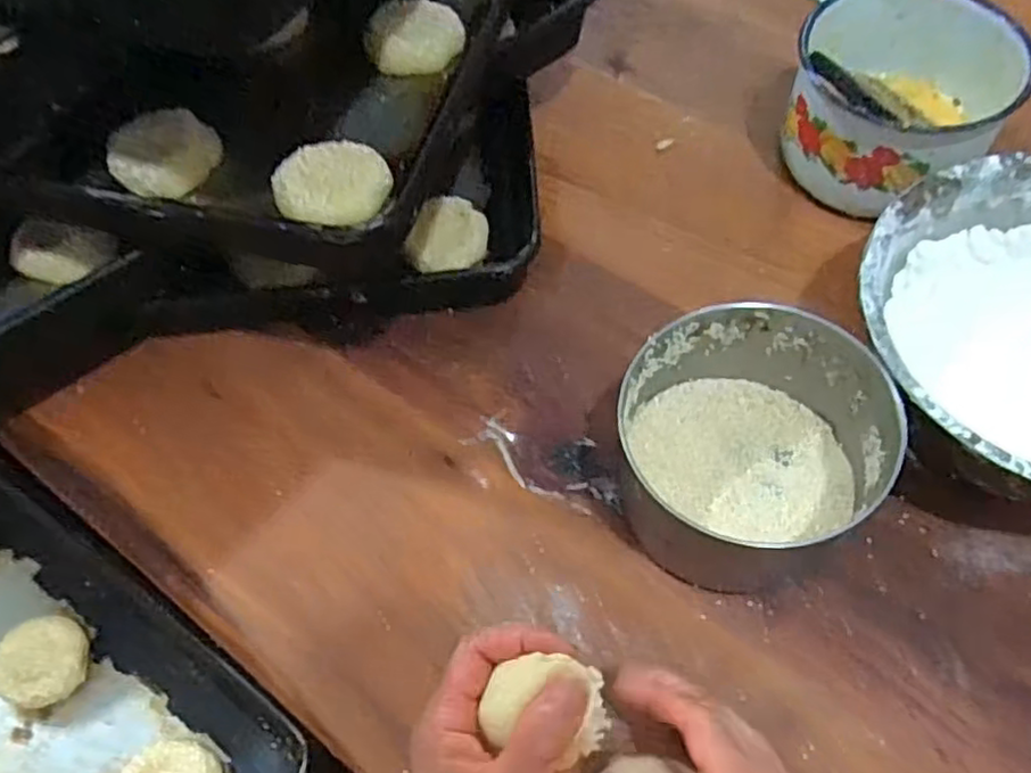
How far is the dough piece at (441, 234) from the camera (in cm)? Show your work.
Edge pixels: (405, 241), (488, 241)
True size ≈ 5.8 cm
Size in pixels = 488 − 405 = 83 px
Focal length ≈ 750 px
Distance from the camera = focal length × true size / size in pixels = 750 × 5.8 / 83 = 52.4 cm
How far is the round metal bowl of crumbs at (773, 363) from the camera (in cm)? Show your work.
Edge pixels: (618, 443), (907, 443)
True size ≈ 15.7 cm
Size in pixels = 907 − 618 = 289 px
Distance from the camera = focal length × true size / size in pixels = 750 × 15.7 / 289 = 40.7 cm
